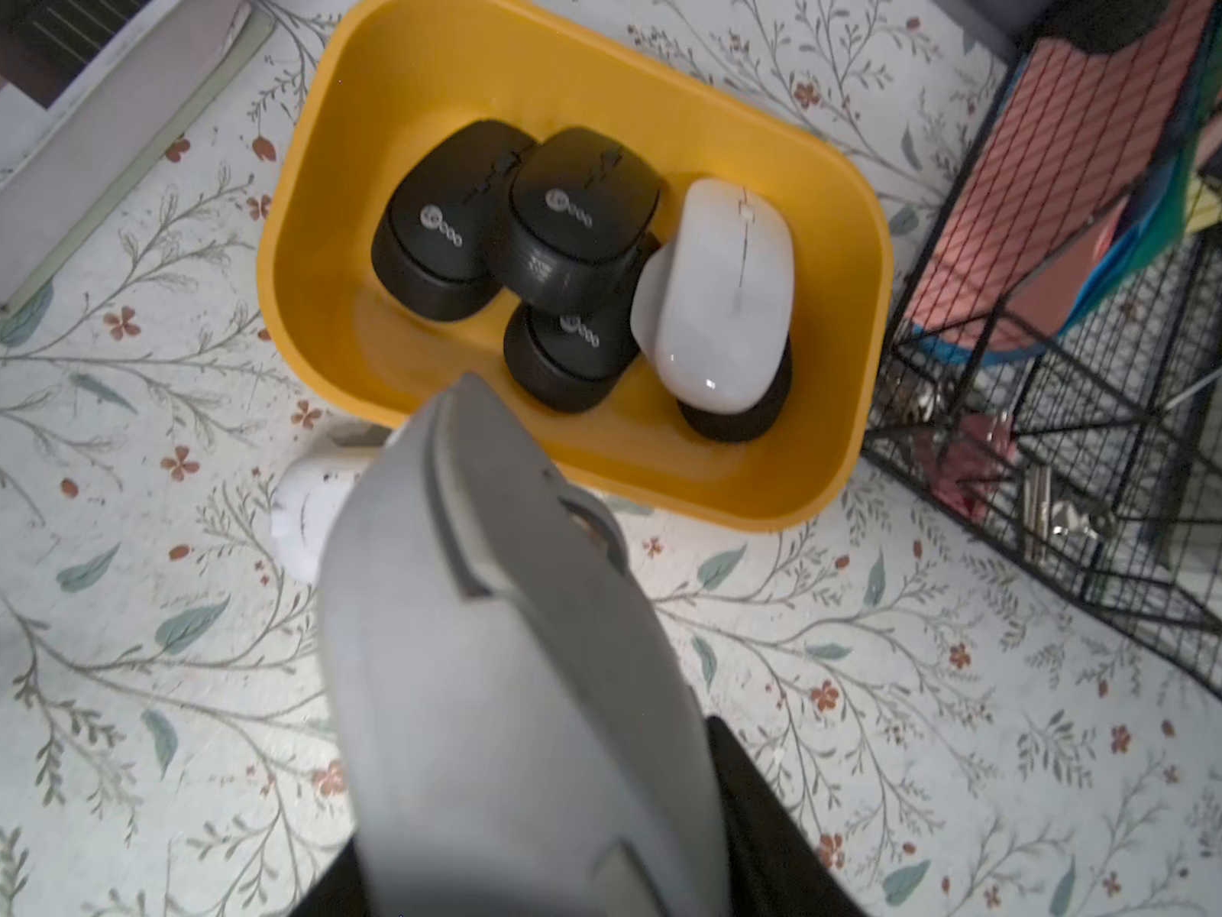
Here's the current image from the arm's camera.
Query: Grasp planning: width of the white mouse at pixel [715, 291]? (in centimeters) Roughly is fine.
Result: 7 cm
Query: What's the range from the camera to the white mouse at pixel [715, 291]? (in centimeters) Roughly is fine.
Result: 22 cm
Query: How far does the white mouse at pixel [715, 291] extend at its longest? (in centimeters) Roughly is fine.
Result: 10 cm
Query: What's the distance from my viewpoint to the black mouse at pixel [430, 240]? (in centimeters) Roughly is fine.
Result: 22 cm
